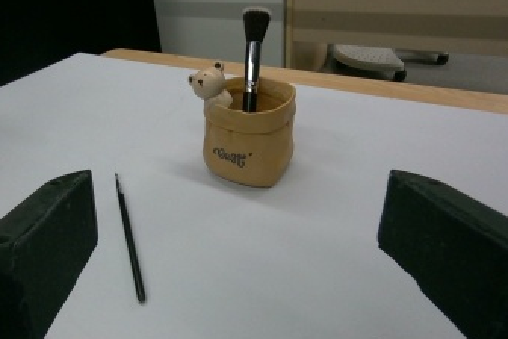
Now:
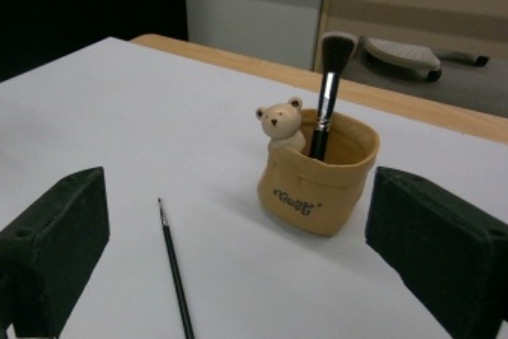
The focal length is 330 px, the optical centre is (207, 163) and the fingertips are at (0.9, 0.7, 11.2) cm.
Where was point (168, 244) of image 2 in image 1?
[122, 208]
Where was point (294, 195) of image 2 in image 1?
[228, 150]
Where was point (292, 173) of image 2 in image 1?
[223, 127]
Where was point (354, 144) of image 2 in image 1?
[279, 101]
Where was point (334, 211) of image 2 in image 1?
[266, 159]
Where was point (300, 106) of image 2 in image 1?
[221, 68]
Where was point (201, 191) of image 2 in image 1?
[154, 164]
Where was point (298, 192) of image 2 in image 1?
[231, 146]
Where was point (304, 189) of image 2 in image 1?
[235, 141]
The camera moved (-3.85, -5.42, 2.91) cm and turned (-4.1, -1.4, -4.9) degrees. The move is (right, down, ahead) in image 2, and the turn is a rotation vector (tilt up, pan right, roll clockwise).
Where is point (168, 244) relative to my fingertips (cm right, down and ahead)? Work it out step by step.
Match in image 1: (122, 208)
Lens distortion: small
Without the rotation = (122, 208) rotated by (4.1, 1.4, 4.9) degrees = (129, 177)
Shift in y = 177 - 244 = -67 px
Pixels from centre = 177 - 163 = 14 px
Depth = (focal length * move down - pixels from centre * move ahead) / shift = (330 * (-5.42) - 14 * 2.91) / (-67) = (-1788.6 - 40.74) / (-67) = -1829.34 / (-67) = 27.3 cm
Right of the camera = (x - centre x) * depth / focal length = (168 - 207) * 27.3 / 330 = -3.2 cm
Down from the camera = (y - centre y) * depth / focal length = (244 - 163) * 27.3 / 330 = 6.7 cm
From the fingertips = (right, down, depth) - fingertips = (-3.2, 6.7, 27.3) - (0.9, 0.7, 11.2) = (-4.1, 6.0, 16.1) cm
Between the fingers? no
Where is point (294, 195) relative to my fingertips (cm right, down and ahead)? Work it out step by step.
Match in image 1: (228, 150)
Lens distortion: small
Without the rotation = (228, 150) rotated by (4.1, 1.4, 4.9) degrees = (238, 128)
Shift in y = 128 - 195 = -67 px
Pixels from centre = 128 - 163 = -35 px
Depth = (focal length * move down - pixels from centre * move ahead) / shift = (330 * (-5.42) - (-35) * 2.91) / (-67) = (-1788.6 - (-101.85)) / (-67) = -1686.75 / (-67) = 25.2 cm
Right of the camera = (x - centre x) * depth / focal length = (294 - 207) * 25.2 / 330 = 6.6 cm
Down from the camera = (y - centre y) * depth / focal length = (195 - 163) * 25.2 / 330 = 2.4 cm
From the fingertips = (right, down, depth) - fingertips = (6.6, 2.4, 25.2) - (0.9, 0.7, 11.2) = (5.7, 1.7, 14.0) cm
Between the fingers? no
